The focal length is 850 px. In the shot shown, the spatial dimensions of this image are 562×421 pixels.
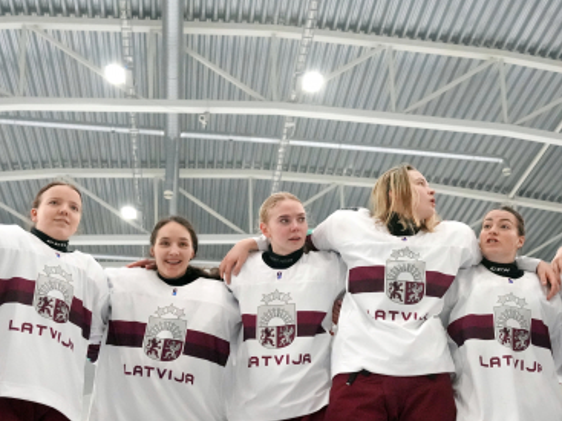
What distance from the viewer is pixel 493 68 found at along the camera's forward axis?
400 inches

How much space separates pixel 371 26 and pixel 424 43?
0.65 meters

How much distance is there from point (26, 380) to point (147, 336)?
0.57m

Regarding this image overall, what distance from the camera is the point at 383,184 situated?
3390 mm

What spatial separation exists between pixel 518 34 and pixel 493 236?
708cm

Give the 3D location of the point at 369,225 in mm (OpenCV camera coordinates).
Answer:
(349, 61, 3311)

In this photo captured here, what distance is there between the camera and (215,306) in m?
3.59

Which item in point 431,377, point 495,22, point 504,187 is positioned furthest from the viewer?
point 504,187

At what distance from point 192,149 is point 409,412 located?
33.3 ft

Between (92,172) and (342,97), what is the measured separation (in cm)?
410

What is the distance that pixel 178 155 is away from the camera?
39.6 feet

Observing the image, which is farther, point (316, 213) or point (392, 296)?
point (316, 213)

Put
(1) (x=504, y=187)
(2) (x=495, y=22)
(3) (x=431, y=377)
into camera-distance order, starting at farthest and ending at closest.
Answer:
(1) (x=504, y=187) > (2) (x=495, y=22) > (3) (x=431, y=377)

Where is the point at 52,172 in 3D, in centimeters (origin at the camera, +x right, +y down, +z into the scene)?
(-333, -54, 1295)

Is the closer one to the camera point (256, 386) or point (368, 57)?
point (256, 386)

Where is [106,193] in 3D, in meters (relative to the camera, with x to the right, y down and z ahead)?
(-2.79, -0.25, 14.08)

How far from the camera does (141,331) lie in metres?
3.57

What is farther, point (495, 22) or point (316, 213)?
point (316, 213)

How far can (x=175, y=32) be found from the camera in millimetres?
9473

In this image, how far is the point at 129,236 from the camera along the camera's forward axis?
47.3 ft

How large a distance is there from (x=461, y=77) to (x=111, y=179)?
20.3ft

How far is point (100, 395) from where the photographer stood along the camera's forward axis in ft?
11.6

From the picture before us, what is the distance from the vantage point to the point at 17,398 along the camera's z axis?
3100 mm
